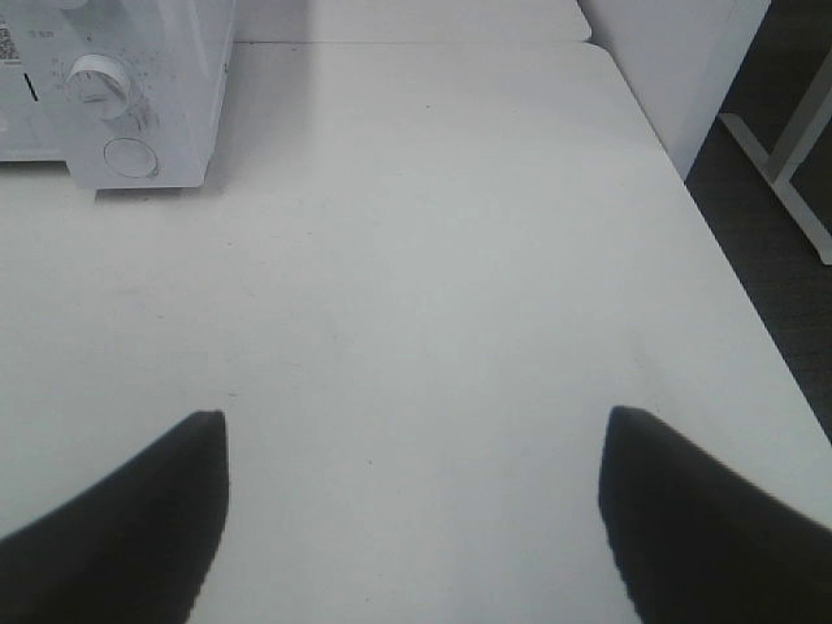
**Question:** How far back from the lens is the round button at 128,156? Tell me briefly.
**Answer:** Close to 47.3 centimetres.

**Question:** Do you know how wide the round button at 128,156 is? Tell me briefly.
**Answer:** I'd put it at 3.6 centimetres.

